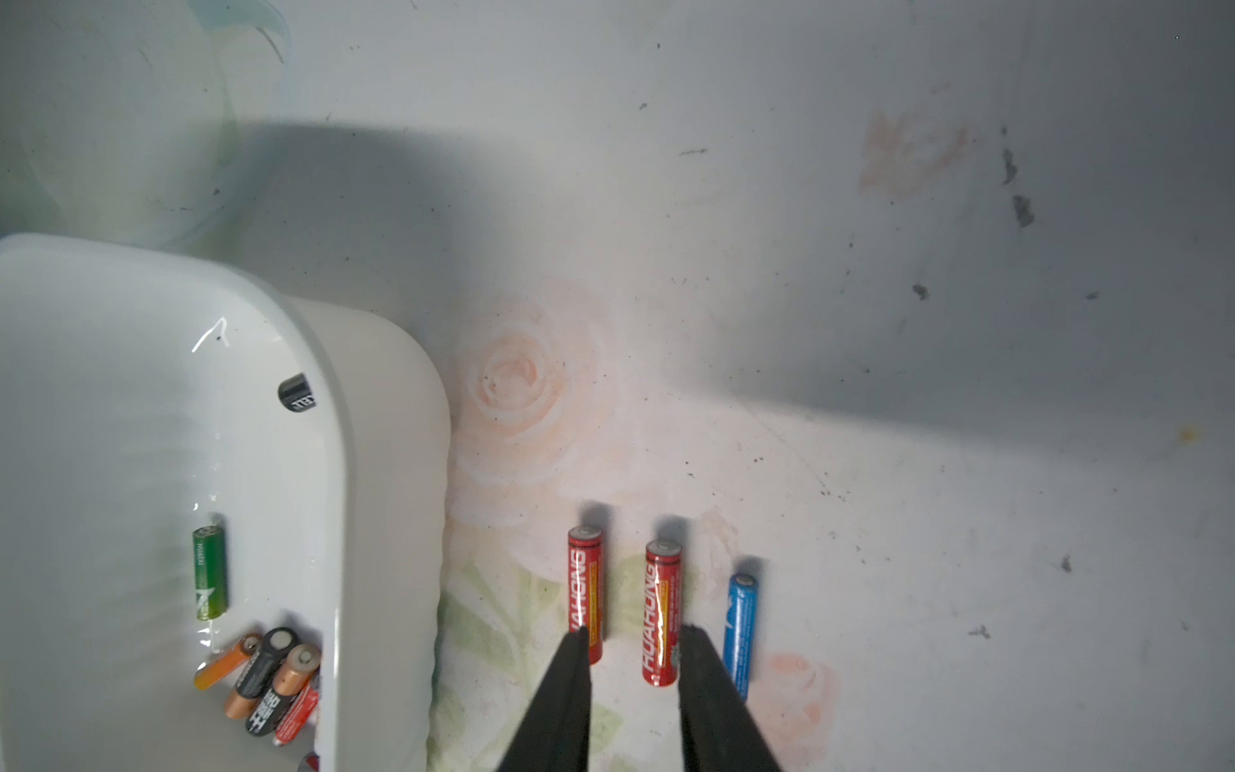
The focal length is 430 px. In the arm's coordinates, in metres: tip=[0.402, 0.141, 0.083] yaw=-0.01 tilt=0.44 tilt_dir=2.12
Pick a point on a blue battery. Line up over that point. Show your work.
Blue battery: pixel (743, 588)
Going straight down, the gripper lands at: (666, 519)
Gap right in the image ≈ 0.029 m
Gap up in the image ≈ -0.019 m
Image right, in the arm's axes = (cos(yaw), sin(yaw)) = (cos(-0.01), sin(-0.01)) = (1.000, -0.010)
Image up, in the arm's axes = (-sin(yaw), cos(yaw)) = (0.010, 1.000)
Move = gap right × image right + gap up × image up = 0.029 × (1.000, -0.010) + (-0.019) × (0.010, 1.000) = (0.029, -0.019) m
New position = tip + move = (0.402, 0.141) + (0.029, -0.019) = (0.431, 0.122) m
Distance to move = √(0.029² + (-0.019)²) = 0.035 m
Already lined up (within 0.02 m)? 0.035 ≥ 0.02, so no
